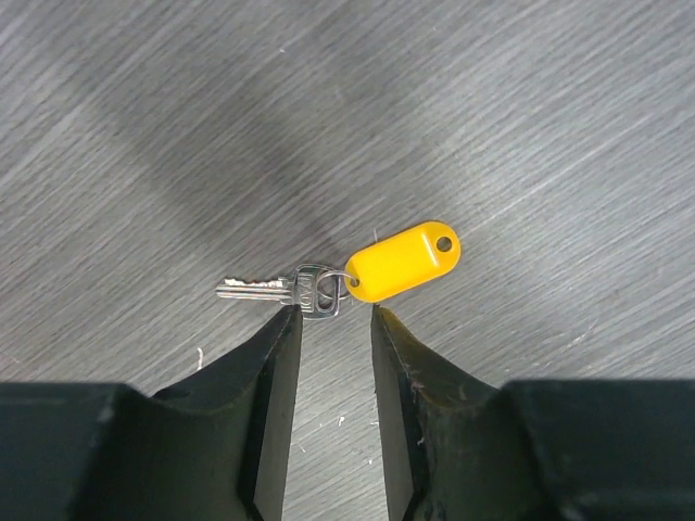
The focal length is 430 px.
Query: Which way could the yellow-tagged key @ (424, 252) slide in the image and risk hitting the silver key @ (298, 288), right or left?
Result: left
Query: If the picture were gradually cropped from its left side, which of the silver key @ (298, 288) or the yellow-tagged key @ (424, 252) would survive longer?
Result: the yellow-tagged key
